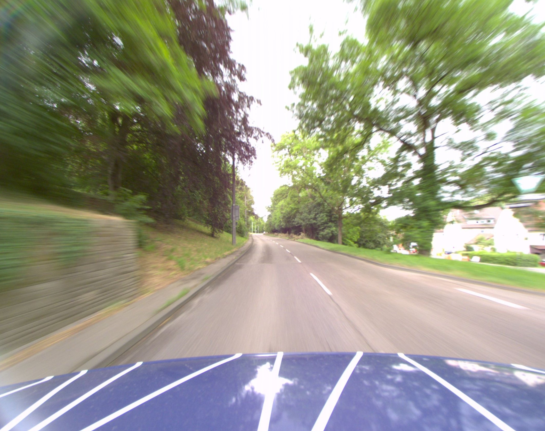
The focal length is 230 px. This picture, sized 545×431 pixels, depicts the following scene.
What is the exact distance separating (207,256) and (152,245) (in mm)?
3464

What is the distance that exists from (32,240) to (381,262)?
1111 centimetres

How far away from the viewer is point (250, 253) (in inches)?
700

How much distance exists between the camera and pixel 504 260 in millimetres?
34256

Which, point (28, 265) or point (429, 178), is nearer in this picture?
point (28, 265)

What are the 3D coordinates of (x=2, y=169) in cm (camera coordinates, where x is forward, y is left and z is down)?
(518, 557, -93)

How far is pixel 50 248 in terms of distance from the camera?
3.64 meters

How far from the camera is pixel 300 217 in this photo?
3919cm

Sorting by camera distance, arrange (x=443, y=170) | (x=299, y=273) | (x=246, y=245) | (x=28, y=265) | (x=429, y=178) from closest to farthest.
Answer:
(x=28, y=265)
(x=299, y=273)
(x=443, y=170)
(x=429, y=178)
(x=246, y=245)

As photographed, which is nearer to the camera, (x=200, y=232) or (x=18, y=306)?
(x=18, y=306)

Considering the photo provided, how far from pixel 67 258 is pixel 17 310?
0.87 m

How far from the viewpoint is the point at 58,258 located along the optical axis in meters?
3.65

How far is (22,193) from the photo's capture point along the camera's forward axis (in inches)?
219

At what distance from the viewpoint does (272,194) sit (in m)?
46.7

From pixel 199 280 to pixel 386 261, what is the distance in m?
7.93

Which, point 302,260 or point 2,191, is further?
point 302,260

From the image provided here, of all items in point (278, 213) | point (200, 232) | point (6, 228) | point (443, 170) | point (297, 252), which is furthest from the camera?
point (278, 213)

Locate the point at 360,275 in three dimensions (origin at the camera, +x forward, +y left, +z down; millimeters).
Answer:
(8420, -3265, 2239)

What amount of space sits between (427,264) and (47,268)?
36.1ft

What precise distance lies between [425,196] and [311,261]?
6.82 m

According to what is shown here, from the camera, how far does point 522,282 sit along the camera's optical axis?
20.8 ft

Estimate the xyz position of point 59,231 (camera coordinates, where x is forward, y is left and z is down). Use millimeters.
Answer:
(3820, 3333, 265)

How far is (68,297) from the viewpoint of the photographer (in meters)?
3.82
